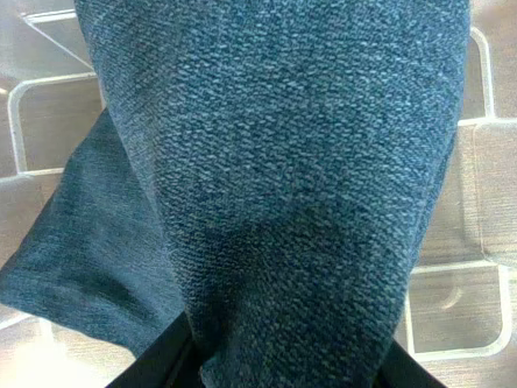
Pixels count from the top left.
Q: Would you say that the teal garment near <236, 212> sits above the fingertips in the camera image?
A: Yes
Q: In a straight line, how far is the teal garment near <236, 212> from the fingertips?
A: About 37 mm
